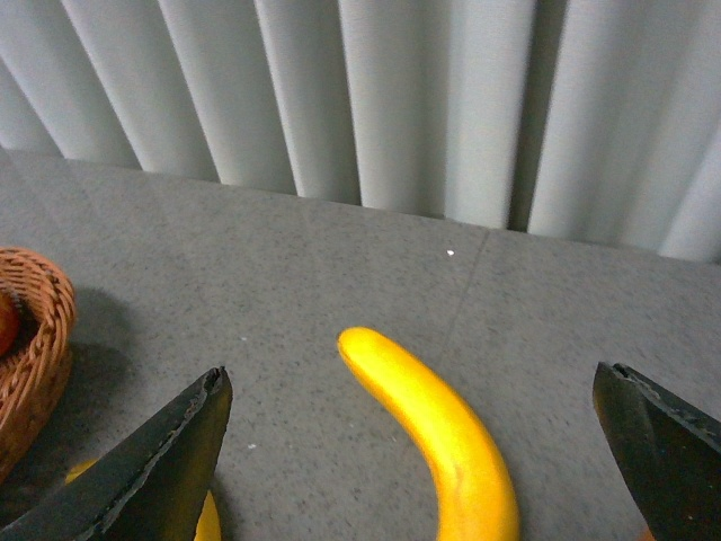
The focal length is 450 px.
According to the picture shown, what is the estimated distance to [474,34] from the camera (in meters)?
0.343

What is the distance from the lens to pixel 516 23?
318 mm

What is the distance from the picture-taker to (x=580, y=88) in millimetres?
333

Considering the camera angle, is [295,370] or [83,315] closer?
[295,370]

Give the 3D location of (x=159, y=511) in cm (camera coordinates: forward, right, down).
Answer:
(7.4, -3.4, 3.9)

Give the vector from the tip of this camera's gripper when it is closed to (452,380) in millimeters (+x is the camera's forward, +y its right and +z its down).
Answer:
(215, 56, 51)

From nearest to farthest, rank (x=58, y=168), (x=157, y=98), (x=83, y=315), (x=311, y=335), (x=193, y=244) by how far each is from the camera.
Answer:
(x=311, y=335), (x=83, y=315), (x=193, y=244), (x=157, y=98), (x=58, y=168)

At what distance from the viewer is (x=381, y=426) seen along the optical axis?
11.58 inches

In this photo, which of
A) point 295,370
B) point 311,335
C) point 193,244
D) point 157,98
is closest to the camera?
point 295,370

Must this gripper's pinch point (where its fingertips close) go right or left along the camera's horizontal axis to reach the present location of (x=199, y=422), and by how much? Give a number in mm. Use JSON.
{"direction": "left", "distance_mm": 39}

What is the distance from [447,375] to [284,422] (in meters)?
0.118

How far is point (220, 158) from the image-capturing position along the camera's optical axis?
0.535 m

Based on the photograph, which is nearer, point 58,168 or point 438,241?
point 438,241

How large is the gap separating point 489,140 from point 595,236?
5.58 inches

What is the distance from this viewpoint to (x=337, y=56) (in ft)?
1.381

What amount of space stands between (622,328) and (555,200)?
0.431ft

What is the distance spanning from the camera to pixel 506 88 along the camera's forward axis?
1.154 feet

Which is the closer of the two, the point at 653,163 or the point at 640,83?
the point at 640,83

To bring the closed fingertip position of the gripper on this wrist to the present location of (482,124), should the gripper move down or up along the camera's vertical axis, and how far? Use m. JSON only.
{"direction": "up", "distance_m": 0.152}

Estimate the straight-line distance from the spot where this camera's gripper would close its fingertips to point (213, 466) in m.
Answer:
0.043

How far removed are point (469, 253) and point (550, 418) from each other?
0.568ft

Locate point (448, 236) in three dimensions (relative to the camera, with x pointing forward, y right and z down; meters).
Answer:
(0.437, 0.085, -0.039)

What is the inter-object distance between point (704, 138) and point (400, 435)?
12.55 inches

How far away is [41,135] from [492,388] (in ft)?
2.436

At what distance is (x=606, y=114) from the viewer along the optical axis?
35.2 cm

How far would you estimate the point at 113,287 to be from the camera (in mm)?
433

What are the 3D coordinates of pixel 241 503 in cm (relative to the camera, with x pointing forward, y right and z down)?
(26.8, -7.2, 13.7)
